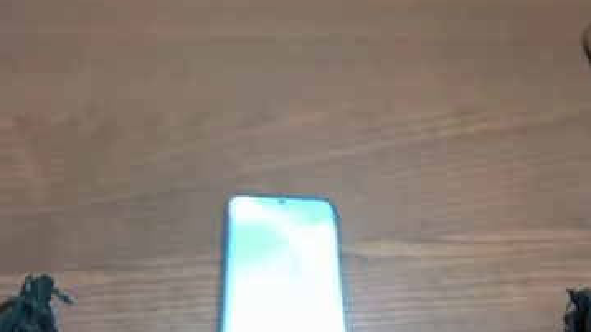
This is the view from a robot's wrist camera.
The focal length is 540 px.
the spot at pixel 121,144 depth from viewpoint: 40 cm
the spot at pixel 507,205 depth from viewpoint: 42 cm
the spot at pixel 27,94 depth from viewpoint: 41 cm
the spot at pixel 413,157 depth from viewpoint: 43 cm
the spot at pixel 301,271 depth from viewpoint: 36 cm
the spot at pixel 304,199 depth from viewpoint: 39 cm
